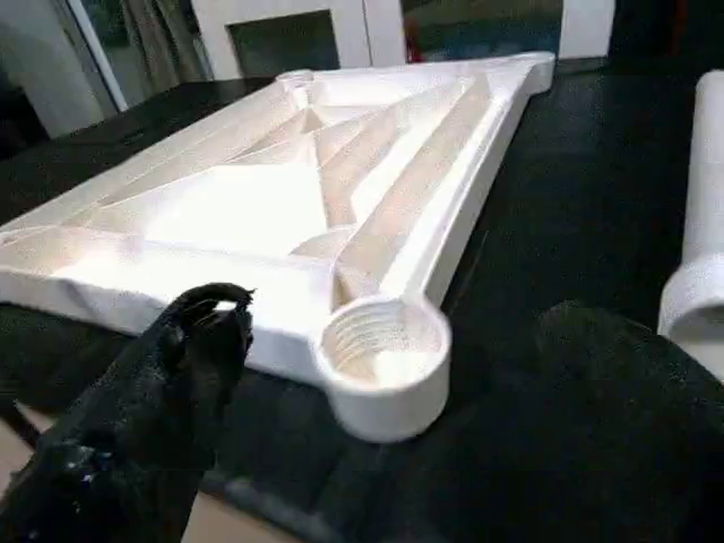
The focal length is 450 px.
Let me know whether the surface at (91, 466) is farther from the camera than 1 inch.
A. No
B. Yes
B
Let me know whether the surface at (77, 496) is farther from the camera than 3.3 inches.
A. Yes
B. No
B
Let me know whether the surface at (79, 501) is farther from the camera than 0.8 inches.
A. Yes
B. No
A
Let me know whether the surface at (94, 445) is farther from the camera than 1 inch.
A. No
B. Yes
B
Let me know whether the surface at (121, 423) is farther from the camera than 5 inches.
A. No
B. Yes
A
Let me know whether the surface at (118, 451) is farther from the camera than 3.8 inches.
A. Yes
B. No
B
